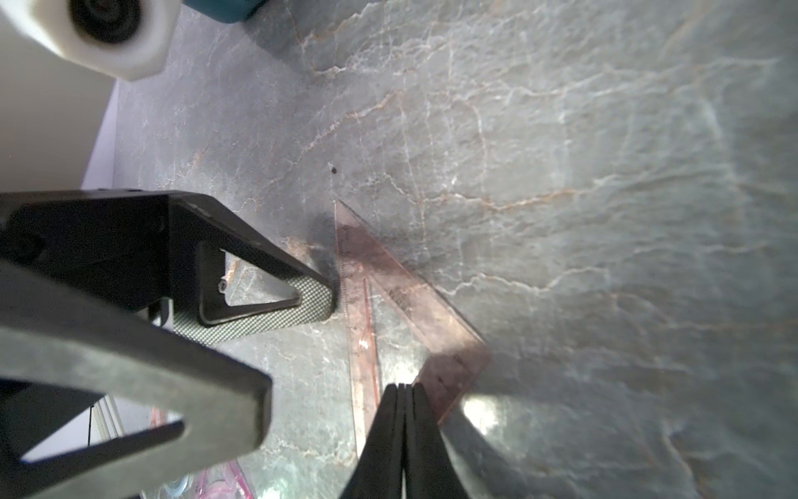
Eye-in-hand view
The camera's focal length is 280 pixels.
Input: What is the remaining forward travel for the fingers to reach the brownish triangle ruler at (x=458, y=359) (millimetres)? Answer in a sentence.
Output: In the pointing direction, the distance still to close between the jaws and the brownish triangle ruler at (x=458, y=359) is 5 millimetres.
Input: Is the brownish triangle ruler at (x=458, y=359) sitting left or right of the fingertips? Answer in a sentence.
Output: To line up with the brownish triangle ruler at (x=458, y=359), the gripper must shift right.
